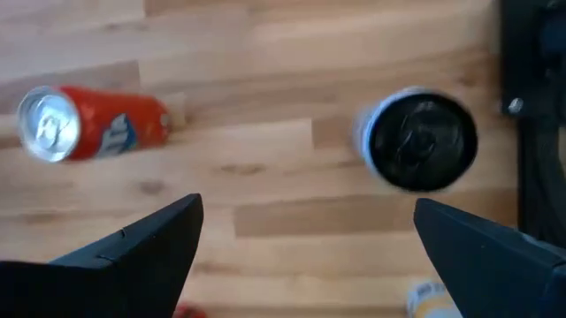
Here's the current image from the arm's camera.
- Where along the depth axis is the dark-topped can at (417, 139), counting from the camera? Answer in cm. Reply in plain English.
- The camera sees the dark-topped can at (417, 139) at a depth of 14.7 cm.
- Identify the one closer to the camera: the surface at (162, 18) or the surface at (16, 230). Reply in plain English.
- The nearer to the camera, of the surface at (162, 18) and the surface at (16, 230), is the surface at (162, 18).
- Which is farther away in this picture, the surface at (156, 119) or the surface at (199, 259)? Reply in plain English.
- Between the surface at (156, 119) and the surface at (199, 259), the one lying at greater depth is the surface at (199, 259).
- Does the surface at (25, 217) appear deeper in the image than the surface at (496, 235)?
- Yes.
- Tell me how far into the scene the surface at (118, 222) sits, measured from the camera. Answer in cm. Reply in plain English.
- The depth at the surface at (118, 222) is 36.6 cm.
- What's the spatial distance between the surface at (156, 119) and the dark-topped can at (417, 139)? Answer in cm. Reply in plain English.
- The distance from the surface at (156, 119) to the dark-topped can at (417, 139) is 26.3 cm.
